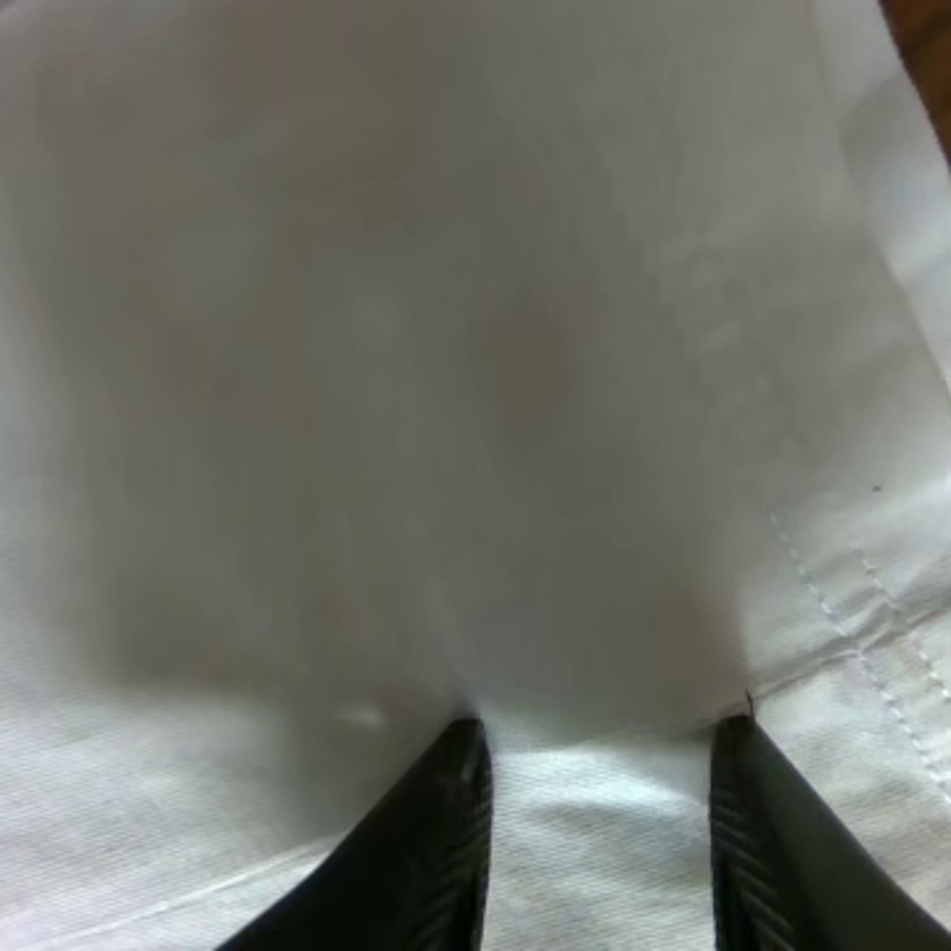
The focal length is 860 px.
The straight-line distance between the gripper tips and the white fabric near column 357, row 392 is 0.050 m.
